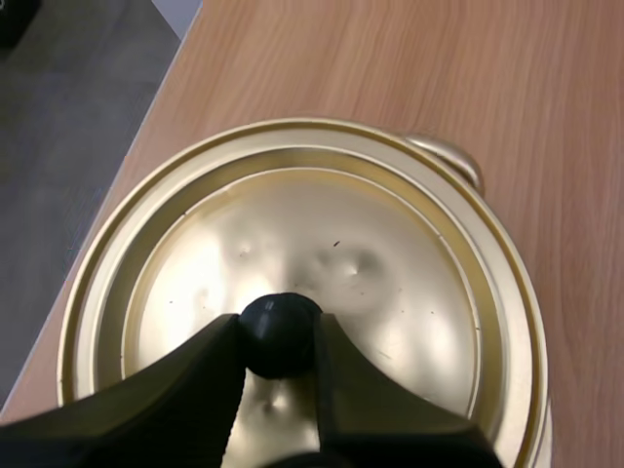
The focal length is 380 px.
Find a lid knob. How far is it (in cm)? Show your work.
Location: (281, 320)
Opposite edges: (279, 293), (279, 377)
Size in pixels = 377 - 293 = 84 px
Real size ~ 2.6 cm
Depth = focal length * real size / size in pixels = 380 * 2.6 / 84 = 11.8 cm
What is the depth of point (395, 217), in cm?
14.1
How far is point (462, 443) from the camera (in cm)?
4.6
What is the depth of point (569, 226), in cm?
21.2
